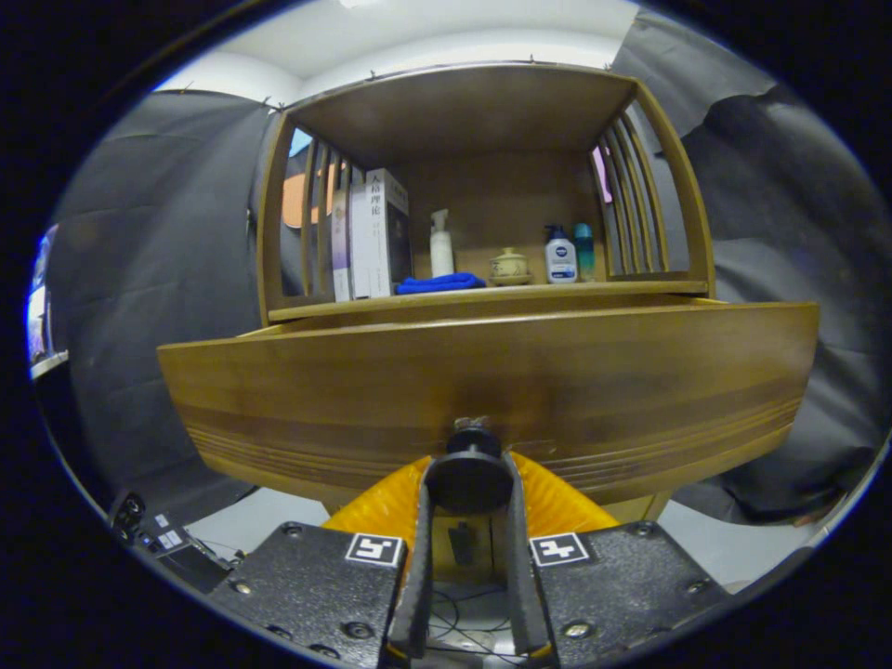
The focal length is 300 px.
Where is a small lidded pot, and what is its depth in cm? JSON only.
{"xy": [510, 267], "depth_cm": 53.9}
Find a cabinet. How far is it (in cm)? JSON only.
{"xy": [480, 176], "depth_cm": 57.9}
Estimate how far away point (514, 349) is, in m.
0.131
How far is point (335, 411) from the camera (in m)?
0.142
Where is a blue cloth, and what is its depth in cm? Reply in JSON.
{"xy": [439, 283], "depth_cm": 48.8}
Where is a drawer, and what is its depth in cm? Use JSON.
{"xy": [485, 389], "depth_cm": 13.5}
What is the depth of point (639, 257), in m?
0.431
